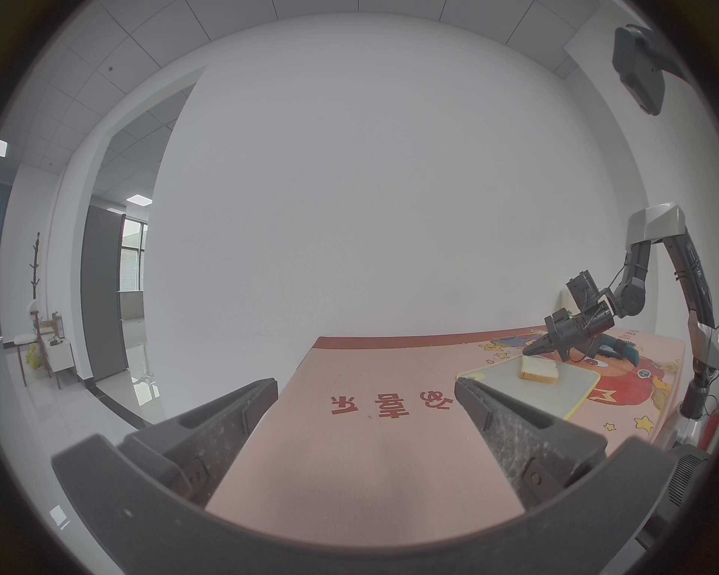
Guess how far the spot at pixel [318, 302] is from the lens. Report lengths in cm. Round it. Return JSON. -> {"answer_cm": 61}
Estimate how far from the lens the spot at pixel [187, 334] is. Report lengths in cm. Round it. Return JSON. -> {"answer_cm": 59}
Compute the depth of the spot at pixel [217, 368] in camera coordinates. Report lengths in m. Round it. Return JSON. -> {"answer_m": 0.60}
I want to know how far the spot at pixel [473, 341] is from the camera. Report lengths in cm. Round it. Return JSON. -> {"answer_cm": 54}
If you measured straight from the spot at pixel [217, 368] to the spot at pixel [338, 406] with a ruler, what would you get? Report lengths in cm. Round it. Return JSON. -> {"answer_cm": 64}
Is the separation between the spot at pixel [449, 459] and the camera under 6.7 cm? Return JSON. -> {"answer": false}
